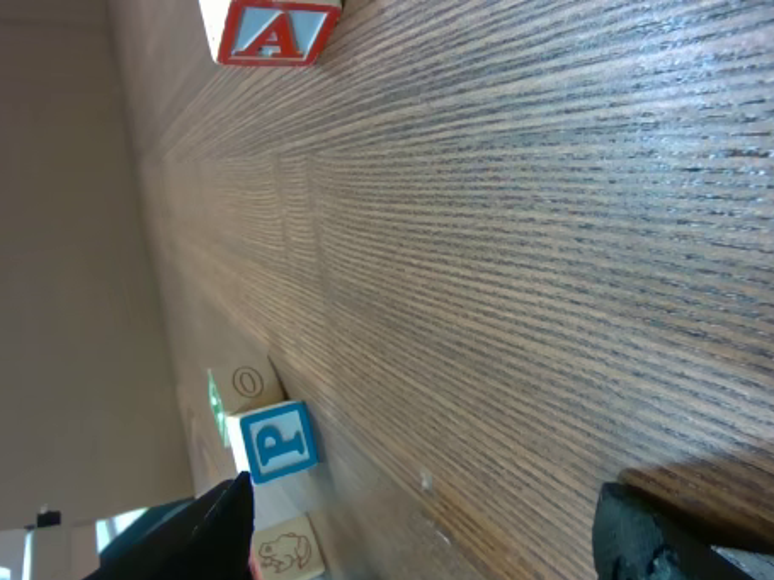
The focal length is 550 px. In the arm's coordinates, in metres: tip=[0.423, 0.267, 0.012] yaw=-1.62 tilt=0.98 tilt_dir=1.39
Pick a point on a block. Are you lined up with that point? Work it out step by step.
Block: pixel (264, 33)
Spot straight below the gripper: (539, 457)
Offset right in the picture: about -0.092 m
Offset up in the picture: about 0.086 m
Picture right, in the arm's axes = (cos(yaw), sin(yaw)) = (cos(-1.62), sin(-1.62)) = (-0.049, -0.999)
Picture up, in the arm's axes = (-sin(yaw), cos(yaw)) = (0.999, -0.049)
Move = offset right * picture right + offset up * picture up = -0.092 * (-0.049, -0.999) + 0.086 * (0.999, -0.049) = (0.090, 0.088) m
Goal = tip + move = (0.423, 0.267) + (0.090, 0.088) = (0.513, 0.355) m
Distance to move = sqrt(0.090^2 + 0.088^2) = 0.126 m
Lined up (within 0.02 m)? 0.126 >= 0.02, so no
